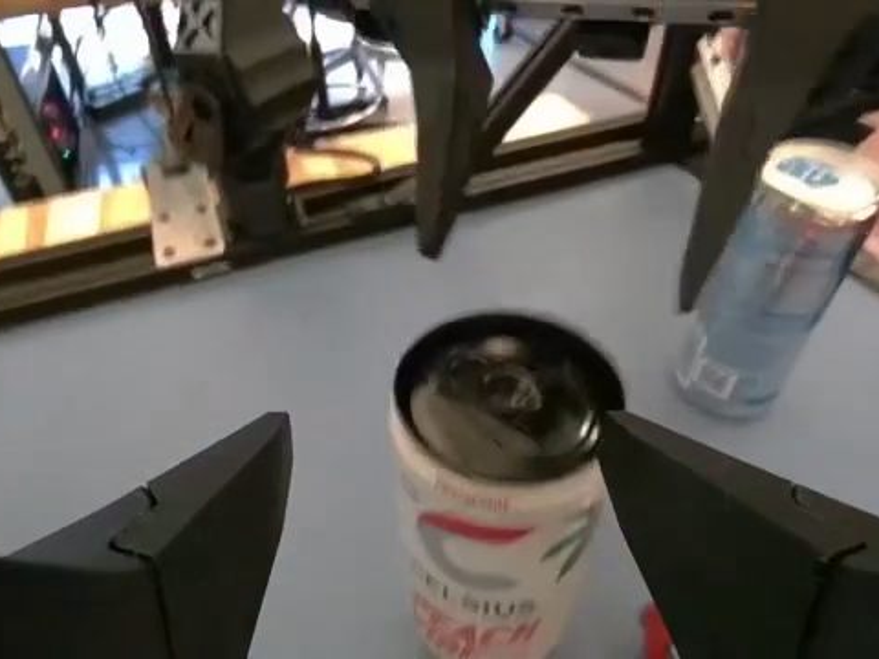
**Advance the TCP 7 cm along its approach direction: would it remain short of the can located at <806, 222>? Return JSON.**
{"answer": true}

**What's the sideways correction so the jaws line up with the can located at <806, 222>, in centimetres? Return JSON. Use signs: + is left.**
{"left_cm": -15.8}

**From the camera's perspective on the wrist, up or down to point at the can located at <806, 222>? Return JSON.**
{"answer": "up"}

